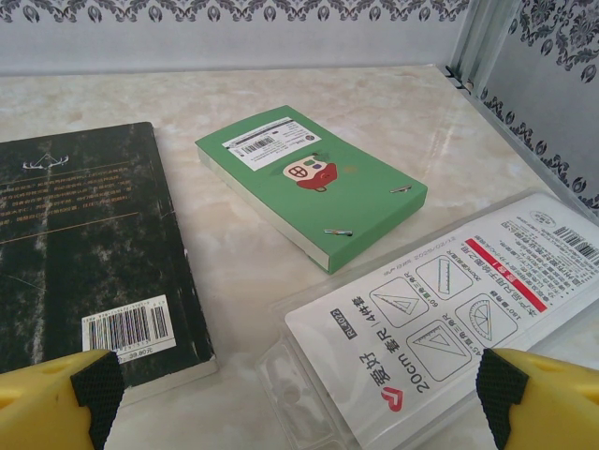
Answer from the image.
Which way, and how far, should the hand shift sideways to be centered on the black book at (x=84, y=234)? 12.1 cm left
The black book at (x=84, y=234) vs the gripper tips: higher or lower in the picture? higher
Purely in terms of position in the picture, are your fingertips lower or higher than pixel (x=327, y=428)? higher
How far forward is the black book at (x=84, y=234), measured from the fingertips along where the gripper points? 11.5 cm
